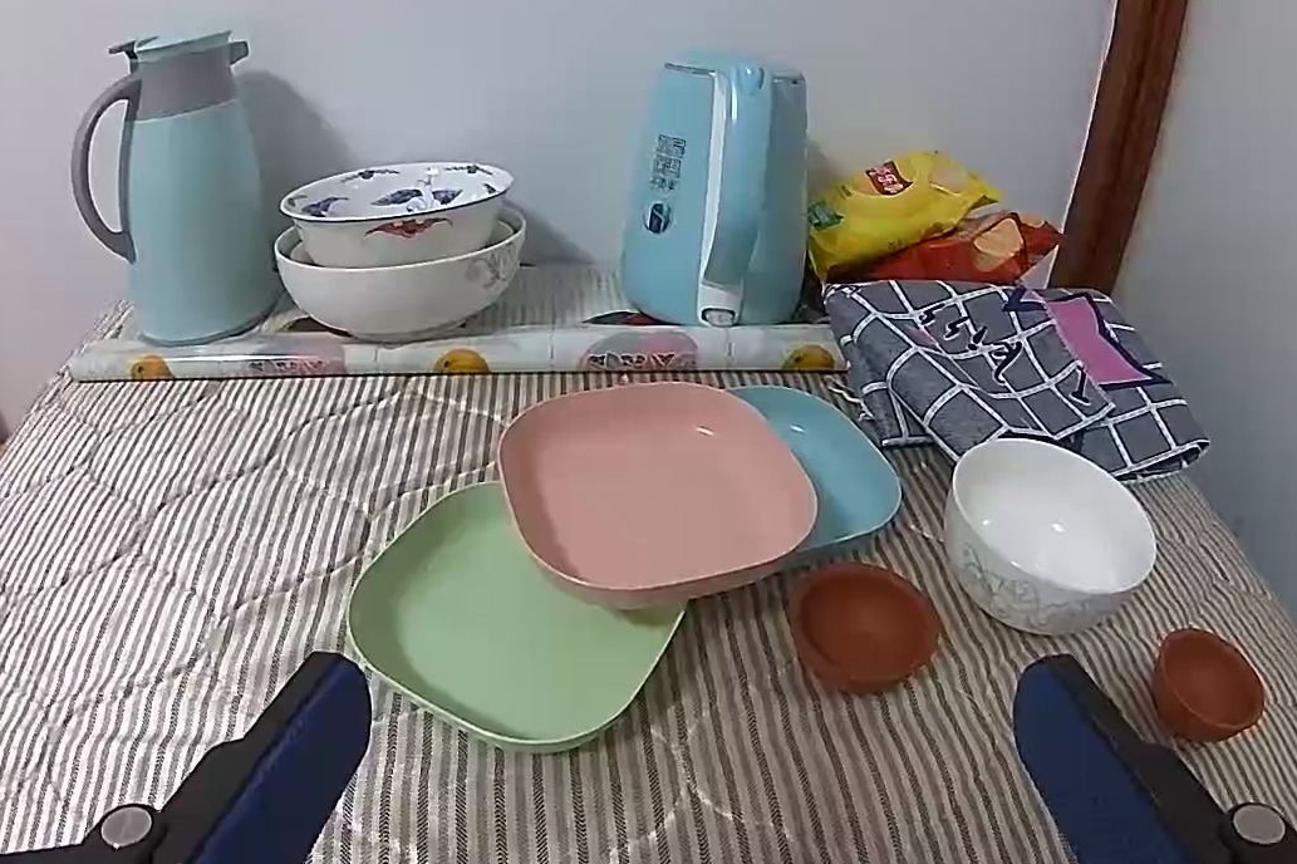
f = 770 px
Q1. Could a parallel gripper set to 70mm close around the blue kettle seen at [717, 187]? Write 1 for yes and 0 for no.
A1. 0

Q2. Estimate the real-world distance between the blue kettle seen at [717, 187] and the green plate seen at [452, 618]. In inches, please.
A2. Somewhere around 12.9in.

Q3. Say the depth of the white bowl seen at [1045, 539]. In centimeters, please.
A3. It's about 41.1cm away.

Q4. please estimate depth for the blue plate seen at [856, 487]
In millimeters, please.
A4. The depth is 442mm.

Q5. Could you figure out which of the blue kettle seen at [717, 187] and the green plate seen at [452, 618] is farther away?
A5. Farther: the blue kettle

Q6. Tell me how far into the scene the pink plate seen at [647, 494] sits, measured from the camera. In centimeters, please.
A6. Roughly 38.7cm.

